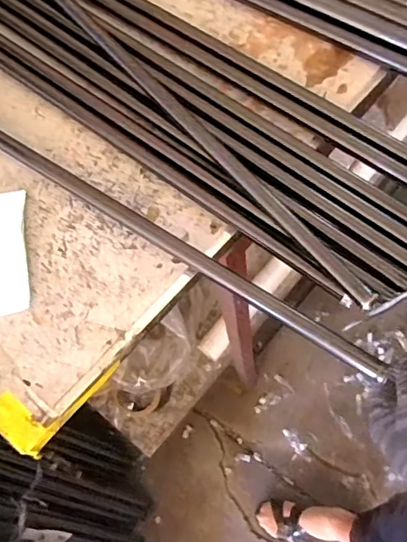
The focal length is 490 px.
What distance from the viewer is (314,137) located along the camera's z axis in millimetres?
492

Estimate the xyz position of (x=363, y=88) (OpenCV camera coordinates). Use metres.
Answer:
(0.166, -0.186, 0.517)

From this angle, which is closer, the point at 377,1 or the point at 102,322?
the point at 102,322

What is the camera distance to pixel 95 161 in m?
0.512

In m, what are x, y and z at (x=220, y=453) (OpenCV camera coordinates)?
(0.043, 0.438, 1.148)

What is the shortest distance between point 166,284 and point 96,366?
0.094 meters

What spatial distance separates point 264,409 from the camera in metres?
1.176

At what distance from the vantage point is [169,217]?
0.479 meters

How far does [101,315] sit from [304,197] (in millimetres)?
214

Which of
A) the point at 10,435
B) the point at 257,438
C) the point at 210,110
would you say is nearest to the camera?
the point at 10,435

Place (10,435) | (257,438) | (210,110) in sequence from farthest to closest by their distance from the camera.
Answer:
(257,438) → (210,110) → (10,435)

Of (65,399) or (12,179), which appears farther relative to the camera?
(12,179)

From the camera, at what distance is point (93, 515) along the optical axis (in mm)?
994

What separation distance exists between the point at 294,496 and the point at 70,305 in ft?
2.879

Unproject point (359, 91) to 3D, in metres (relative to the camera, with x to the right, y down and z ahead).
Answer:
(0.162, -0.183, 0.517)

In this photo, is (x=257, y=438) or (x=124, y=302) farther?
(x=257, y=438)

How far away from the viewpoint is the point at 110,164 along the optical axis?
0.509 m

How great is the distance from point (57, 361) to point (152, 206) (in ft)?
0.553

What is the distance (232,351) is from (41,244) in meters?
0.562

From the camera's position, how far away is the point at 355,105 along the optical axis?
0.513 meters

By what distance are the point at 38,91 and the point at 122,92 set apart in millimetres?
91

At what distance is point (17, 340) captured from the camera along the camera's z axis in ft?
1.458

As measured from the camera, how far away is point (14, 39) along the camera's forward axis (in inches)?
22.40
